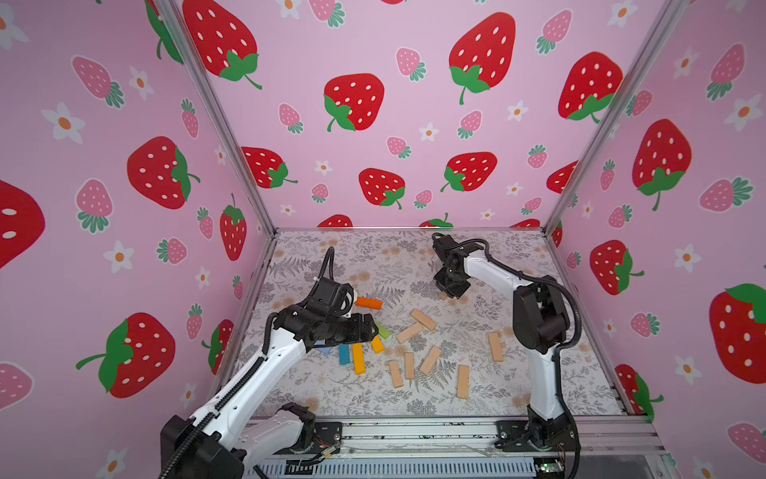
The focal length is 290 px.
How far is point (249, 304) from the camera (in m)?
1.057
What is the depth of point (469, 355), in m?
0.895
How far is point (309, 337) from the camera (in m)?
0.536
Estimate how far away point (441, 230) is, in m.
1.247
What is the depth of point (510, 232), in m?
1.231
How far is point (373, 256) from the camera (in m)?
1.145
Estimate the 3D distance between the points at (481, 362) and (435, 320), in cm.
18.6
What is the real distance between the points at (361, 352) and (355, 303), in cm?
17.2
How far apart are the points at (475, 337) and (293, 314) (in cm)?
61.0
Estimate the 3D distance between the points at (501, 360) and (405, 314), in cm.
32.7
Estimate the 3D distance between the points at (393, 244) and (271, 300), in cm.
50.1
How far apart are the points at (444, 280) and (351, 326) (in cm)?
33.1
